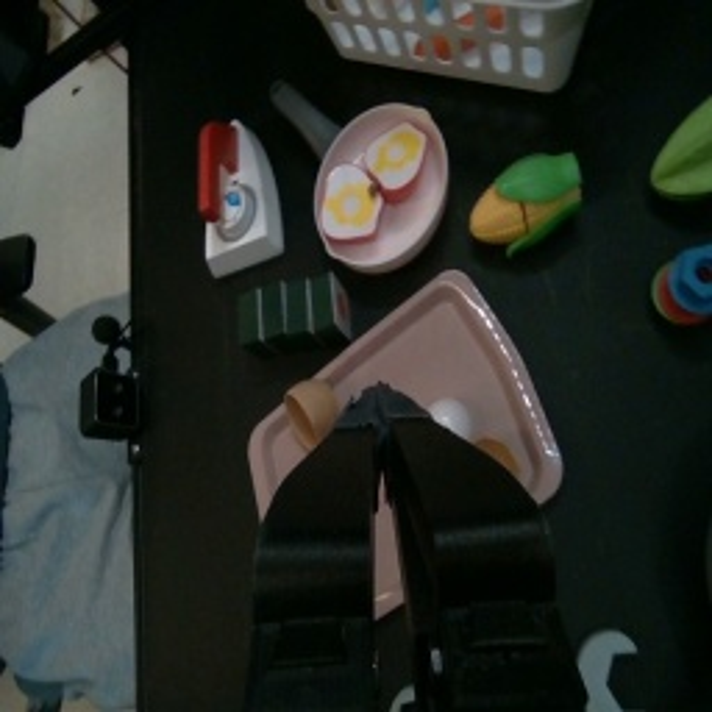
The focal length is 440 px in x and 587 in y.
Where along the depth axis is the spot at pixel <315, 426>, counting from the camera (mm)? A rough figure will do.
I'd say 337 mm.

How far would I have to move to get from the spot at pixel <507, 643> to the spot at pixel <23, 421> in a straight line (mm)? A rough figure will do.
About 900 mm, straight-line.

Which is the far one, the spot at pixel <207, 468> or the spot at pixel <23, 421>?
It's the spot at pixel <23, 421>.

Going by depth from the camera, is the spot at pixel <507, 643> the nearer one relative to the spot at pixel <48, 660>? Yes or no?
yes

Say whether the spot at pixel <73, 126> sits closer to the lens than the spot at pixel <223, 574> does. Yes or no?
no

